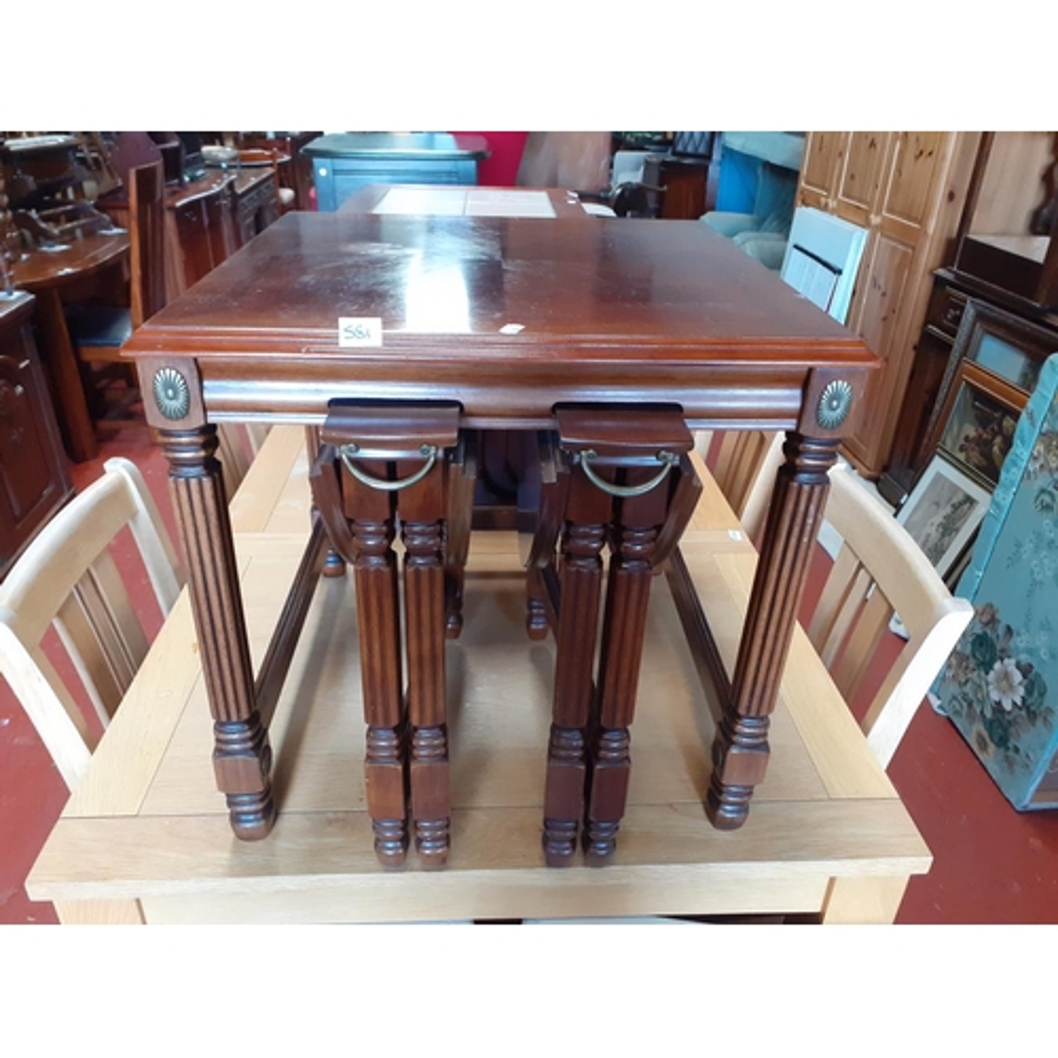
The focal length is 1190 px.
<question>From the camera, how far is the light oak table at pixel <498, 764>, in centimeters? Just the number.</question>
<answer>122.8</answer>
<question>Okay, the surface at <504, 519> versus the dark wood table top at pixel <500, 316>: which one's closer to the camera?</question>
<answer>dark wood table top at pixel <500, 316></answer>
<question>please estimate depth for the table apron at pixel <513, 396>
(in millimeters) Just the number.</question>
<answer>978</answer>
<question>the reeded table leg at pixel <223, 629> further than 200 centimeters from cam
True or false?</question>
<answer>False</answer>
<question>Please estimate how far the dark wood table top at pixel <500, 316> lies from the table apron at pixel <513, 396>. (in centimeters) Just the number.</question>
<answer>7.3</answer>
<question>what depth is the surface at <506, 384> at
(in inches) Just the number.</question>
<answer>38.3</answer>
